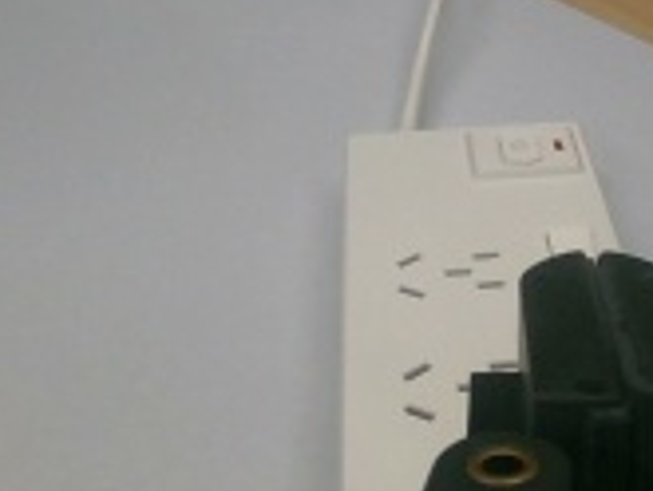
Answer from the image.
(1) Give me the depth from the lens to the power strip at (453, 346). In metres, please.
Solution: around 0.235 m
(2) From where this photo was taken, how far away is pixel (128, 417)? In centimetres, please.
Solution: around 26.3 cm
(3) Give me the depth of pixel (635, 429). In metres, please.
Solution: around 0.072 m
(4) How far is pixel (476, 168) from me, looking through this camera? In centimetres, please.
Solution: around 29.2 cm
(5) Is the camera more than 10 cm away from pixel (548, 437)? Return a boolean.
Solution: false
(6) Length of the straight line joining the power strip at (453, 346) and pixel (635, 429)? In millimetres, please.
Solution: around 164 mm
